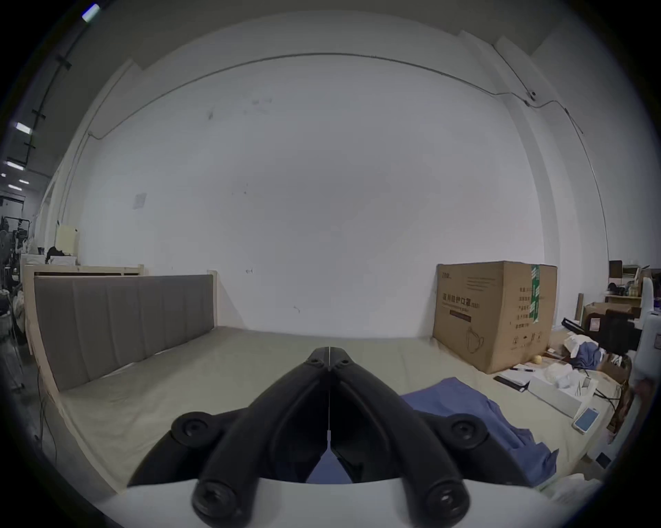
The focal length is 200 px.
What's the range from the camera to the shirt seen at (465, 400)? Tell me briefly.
1.4 feet or so.

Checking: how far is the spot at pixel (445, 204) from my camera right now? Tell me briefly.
Roughly 4.0 feet from the viewpoint.

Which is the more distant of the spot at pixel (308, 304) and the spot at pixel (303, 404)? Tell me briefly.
It's the spot at pixel (308, 304).

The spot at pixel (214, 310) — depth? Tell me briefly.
4.0 feet.

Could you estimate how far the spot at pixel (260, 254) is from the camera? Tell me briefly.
Estimated at 4.0 feet.

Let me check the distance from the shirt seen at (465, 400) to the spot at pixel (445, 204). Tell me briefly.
Approximately 4.0 feet.

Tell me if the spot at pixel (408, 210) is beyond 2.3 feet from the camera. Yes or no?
yes

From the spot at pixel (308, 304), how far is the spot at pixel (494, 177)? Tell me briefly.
They're about 6.1 feet apart.

